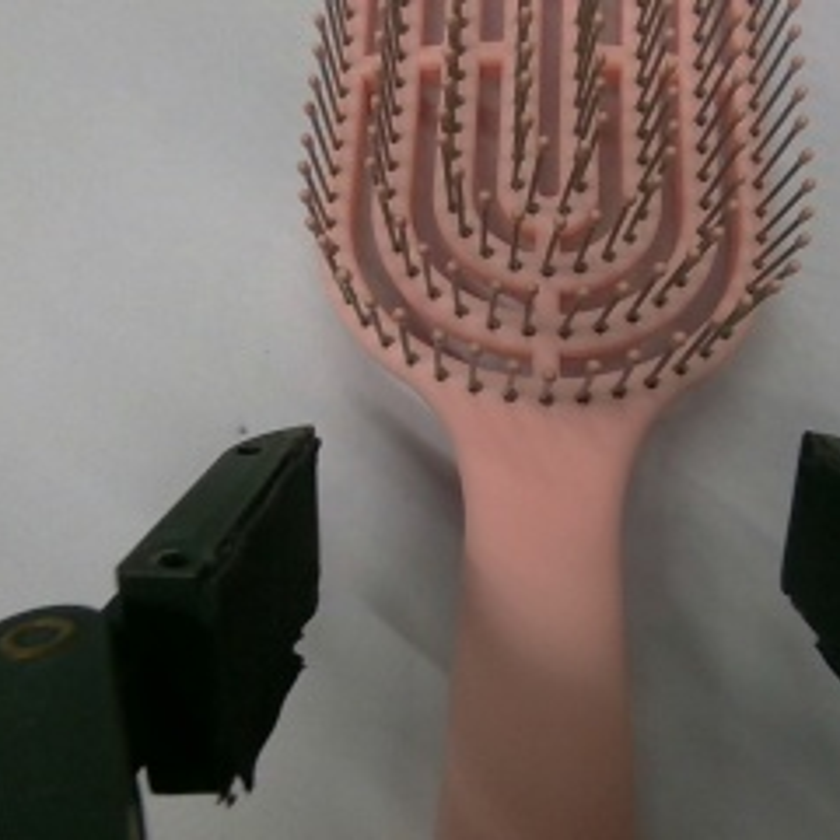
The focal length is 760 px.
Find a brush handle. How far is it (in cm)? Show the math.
Position in the image: (537, 768)
Endpoints: (460, 633), (624, 633)
Apparent size = 624 - 460 = 164 px
Physical size ≈ 2.0 cm
Distance from the camera = focal length × physical size / apparent size = 760 × 2.0 / 164 = 9.3 cm
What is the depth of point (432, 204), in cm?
11.1
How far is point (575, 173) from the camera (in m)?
0.11
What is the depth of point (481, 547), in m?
0.10
